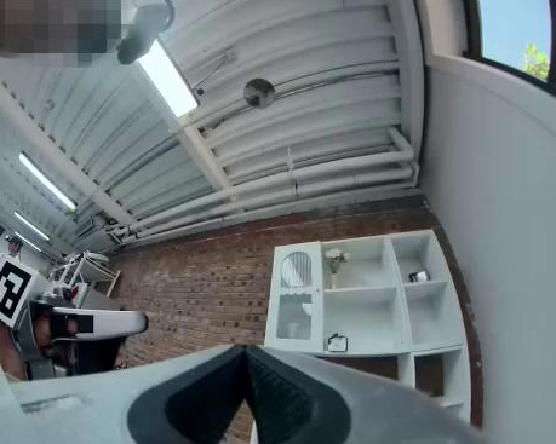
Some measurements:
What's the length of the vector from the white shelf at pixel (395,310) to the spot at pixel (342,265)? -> 0.43 metres
